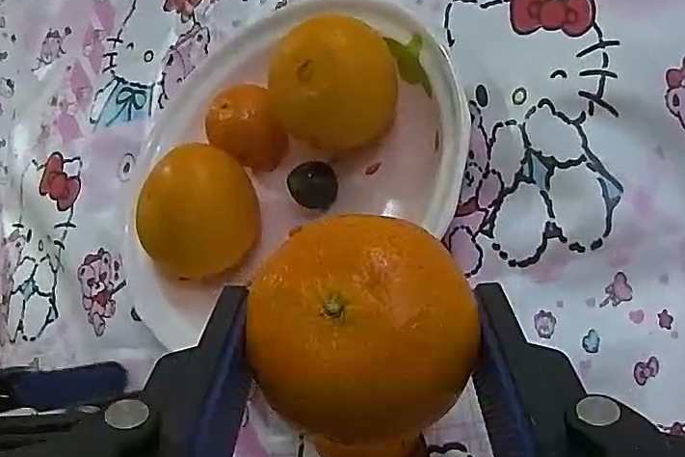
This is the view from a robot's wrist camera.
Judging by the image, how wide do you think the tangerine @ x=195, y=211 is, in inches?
My estimate is 2.4 in.
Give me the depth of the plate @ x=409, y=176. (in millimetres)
Estimated at 264 mm.
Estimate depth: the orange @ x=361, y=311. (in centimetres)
I'd estimate 9.4 cm.
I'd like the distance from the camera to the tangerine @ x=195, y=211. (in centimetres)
Roughly 25.9 cm.
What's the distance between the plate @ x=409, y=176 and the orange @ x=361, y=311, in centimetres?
Straight line: 17.2 cm.
